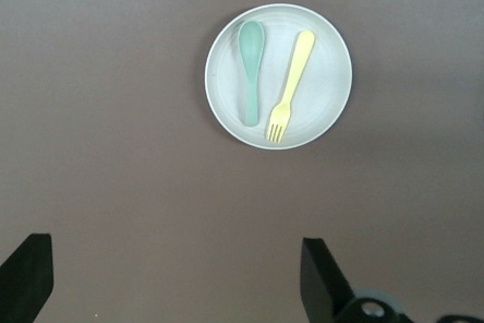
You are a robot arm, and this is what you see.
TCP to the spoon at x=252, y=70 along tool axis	426 mm
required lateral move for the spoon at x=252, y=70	right
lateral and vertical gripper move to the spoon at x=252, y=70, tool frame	right: 76 mm, up: 68 mm
